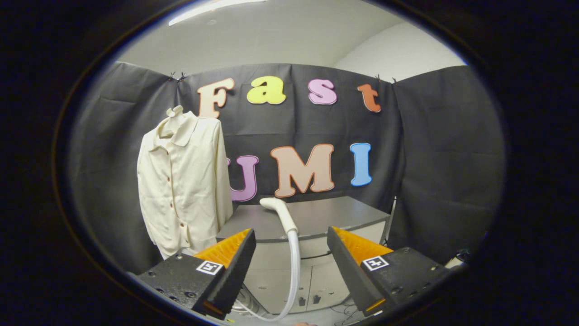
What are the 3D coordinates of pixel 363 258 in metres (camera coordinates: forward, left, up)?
(0.075, -0.050, -0.075)

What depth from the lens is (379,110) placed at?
0.83 meters

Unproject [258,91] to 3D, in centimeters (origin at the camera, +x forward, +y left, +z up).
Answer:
(73.4, 21.1, 51.7)

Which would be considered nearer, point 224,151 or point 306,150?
point 224,151

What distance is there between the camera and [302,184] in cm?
81.5

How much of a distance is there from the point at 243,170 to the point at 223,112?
1.363 feet

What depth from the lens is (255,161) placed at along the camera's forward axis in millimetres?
774

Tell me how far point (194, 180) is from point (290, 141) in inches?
21.25

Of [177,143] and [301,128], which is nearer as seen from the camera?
[177,143]

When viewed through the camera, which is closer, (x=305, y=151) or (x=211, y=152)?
(x=211, y=152)

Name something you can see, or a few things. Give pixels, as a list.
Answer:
- cabinet (334, 217)

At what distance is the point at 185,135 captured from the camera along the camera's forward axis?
37.4 centimetres

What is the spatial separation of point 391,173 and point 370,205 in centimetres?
28.2

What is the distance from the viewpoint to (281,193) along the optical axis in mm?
806

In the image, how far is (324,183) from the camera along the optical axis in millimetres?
828

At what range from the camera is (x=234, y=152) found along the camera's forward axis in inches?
29.82

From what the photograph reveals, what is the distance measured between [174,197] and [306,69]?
1.08 meters

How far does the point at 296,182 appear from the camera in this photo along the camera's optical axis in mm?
810
